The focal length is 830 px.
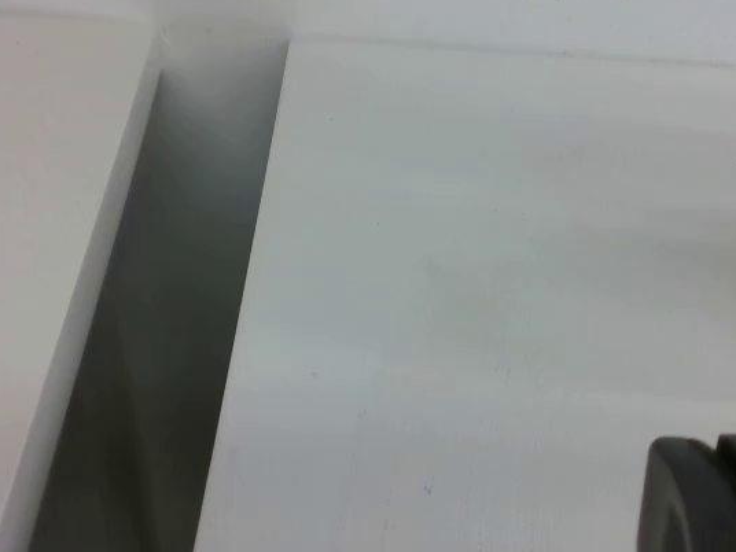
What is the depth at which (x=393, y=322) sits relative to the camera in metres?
0.358

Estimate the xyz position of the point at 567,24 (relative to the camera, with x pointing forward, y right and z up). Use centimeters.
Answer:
(57.4, 13.8, 17.4)

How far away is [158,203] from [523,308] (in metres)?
0.380

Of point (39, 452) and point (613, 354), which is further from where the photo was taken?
point (613, 354)

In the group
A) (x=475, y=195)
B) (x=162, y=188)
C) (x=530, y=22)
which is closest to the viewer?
(x=475, y=195)

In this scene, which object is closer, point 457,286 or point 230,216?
point 457,286

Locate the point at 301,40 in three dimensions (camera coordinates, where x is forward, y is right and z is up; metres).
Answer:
(0.572, -0.045, 0.161)

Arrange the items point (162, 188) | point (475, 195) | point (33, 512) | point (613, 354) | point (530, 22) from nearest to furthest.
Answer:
1. point (33, 512)
2. point (613, 354)
3. point (475, 195)
4. point (530, 22)
5. point (162, 188)

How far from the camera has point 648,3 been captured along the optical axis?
0.566 m

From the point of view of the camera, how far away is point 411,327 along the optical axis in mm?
356

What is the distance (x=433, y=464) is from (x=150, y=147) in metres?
0.414

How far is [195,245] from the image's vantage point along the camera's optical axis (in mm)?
686

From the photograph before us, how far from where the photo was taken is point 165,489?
34.66 inches

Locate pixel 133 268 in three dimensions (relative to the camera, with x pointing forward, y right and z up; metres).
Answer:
(0.700, -0.196, 0.006)

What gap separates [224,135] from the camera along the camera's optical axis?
0.624 meters

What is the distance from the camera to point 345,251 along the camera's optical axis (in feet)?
1.292

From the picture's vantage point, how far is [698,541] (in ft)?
0.269

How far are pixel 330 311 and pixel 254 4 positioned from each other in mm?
290

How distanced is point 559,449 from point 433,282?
10.4 cm

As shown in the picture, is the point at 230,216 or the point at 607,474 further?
the point at 230,216

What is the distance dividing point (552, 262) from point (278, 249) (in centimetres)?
13.2

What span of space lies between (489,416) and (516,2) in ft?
1.138

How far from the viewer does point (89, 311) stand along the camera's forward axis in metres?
0.378
